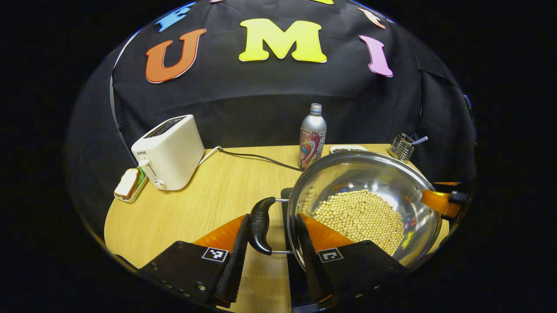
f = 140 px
The distance from the camera to the steel pot at pixel (370, 174) comes out to 23 cm.
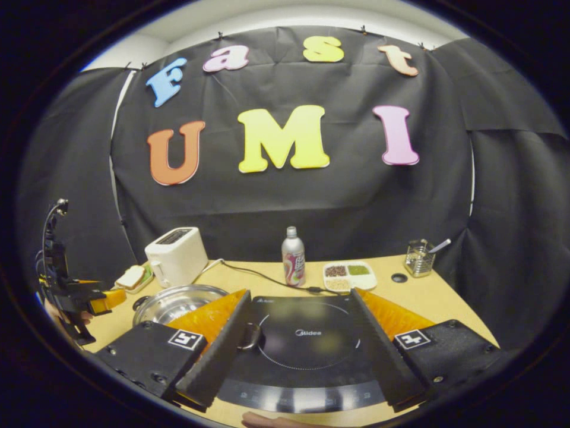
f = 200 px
The distance from the camera to the point at (450, 154) comes out to 60 cm.
